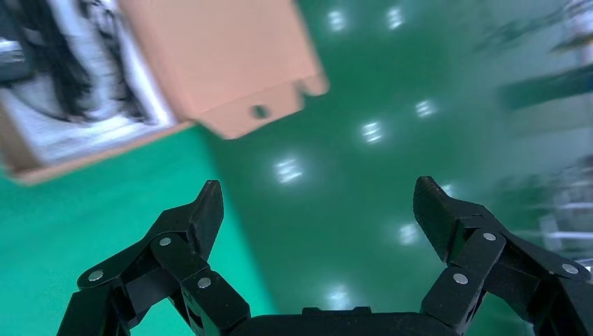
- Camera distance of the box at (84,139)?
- 13.3 in
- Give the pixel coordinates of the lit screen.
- This photo doesn't show any lit screen.
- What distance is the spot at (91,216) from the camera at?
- 13.4 in
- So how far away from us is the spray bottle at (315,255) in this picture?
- I can't tell, because I don't see any spray bottle.
